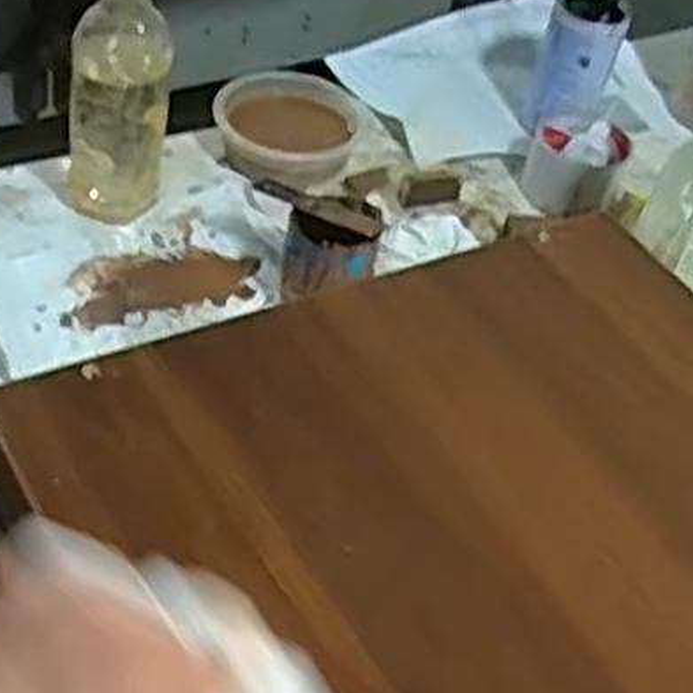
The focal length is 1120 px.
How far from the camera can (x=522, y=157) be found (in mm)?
1027

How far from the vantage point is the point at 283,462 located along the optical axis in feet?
1.509

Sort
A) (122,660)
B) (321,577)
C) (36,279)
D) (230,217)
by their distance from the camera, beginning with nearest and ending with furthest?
(122,660), (321,577), (36,279), (230,217)

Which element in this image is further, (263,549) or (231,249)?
(231,249)

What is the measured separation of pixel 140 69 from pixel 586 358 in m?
0.422

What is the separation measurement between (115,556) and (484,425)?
6.91 inches

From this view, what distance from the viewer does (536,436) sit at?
1.604 ft

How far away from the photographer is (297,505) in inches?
17.55

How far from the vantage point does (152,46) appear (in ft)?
2.639

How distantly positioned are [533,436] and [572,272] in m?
0.122

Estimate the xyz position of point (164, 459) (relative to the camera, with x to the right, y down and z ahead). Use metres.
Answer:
(-0.075, 0.046, 0.454)

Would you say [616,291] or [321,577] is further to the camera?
[616,291]

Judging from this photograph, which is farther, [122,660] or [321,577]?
[321,577]

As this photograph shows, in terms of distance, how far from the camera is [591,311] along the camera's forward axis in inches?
21.70

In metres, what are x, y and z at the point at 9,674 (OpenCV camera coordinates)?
(-0.108, 0.105, 0.347)

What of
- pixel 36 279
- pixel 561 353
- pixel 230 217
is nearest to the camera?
pixel 561 353

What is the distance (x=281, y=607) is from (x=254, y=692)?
0.143 ft

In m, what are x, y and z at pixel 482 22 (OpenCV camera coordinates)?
(0.132, -0.317, 1.143)

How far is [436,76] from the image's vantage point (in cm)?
110.1

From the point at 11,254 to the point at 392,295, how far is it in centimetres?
40.1

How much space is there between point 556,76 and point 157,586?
2.447 feet

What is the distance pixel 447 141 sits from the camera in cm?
102.2

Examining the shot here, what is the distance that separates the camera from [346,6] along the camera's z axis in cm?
208.7
